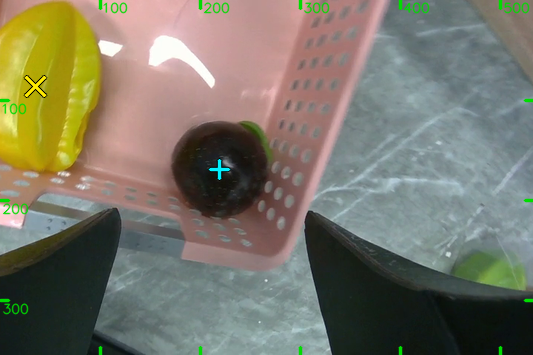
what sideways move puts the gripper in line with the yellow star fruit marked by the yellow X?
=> 0.091 metres to the left.
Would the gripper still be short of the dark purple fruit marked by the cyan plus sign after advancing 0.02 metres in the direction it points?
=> Yes.
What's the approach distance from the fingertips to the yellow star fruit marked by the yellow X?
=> 0.057 metres.
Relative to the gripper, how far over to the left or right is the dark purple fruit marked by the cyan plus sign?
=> 0.002 metres to the right.
